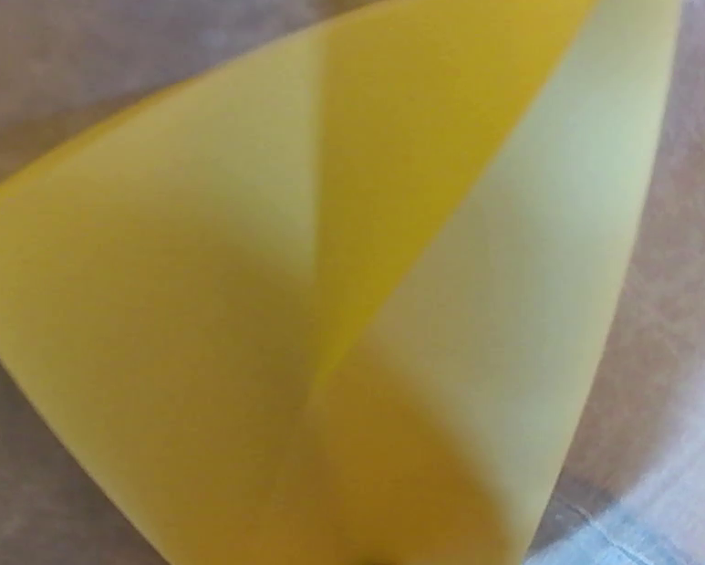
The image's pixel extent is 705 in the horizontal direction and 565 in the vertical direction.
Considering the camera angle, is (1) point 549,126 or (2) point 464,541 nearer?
(1) point 549,126

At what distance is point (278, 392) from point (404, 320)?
0.017 m

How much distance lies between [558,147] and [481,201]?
15mm

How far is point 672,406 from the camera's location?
0.466 ft

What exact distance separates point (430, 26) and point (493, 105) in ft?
0.043

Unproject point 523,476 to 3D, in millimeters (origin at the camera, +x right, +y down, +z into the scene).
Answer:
(31, 35, 103)

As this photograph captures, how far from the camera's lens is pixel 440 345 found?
79 millimetres

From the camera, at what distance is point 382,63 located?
0.196 feet

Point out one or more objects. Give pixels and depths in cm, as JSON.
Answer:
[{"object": "plane", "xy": [271, 229], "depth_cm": 6.0}]

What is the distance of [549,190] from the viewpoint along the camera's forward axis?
0.080 meters

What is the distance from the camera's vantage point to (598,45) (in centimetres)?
7.7

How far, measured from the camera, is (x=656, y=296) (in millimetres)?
112

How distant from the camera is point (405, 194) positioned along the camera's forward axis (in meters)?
0.067

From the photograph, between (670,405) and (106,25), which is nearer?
(106,25)

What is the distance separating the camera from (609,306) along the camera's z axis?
0.101 m

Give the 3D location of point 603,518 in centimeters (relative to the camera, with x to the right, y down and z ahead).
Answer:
(6.7, 6.3, 14.5)

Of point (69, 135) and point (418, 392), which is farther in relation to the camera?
point (418, 392)
